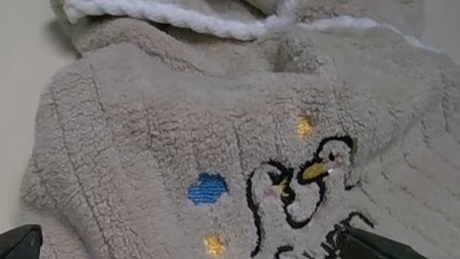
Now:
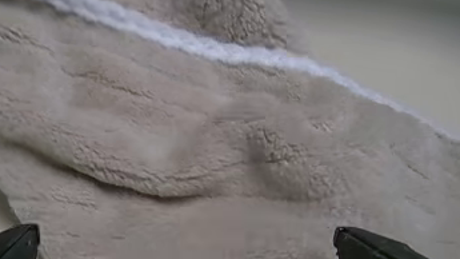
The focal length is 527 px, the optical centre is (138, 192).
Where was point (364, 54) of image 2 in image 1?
out of view
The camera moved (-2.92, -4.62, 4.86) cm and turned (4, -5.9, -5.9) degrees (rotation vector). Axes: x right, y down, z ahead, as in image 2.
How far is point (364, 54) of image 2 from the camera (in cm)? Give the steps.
Same point in image 1: out of view, so can't triangulate
Depth by eye: about 29.3 cm
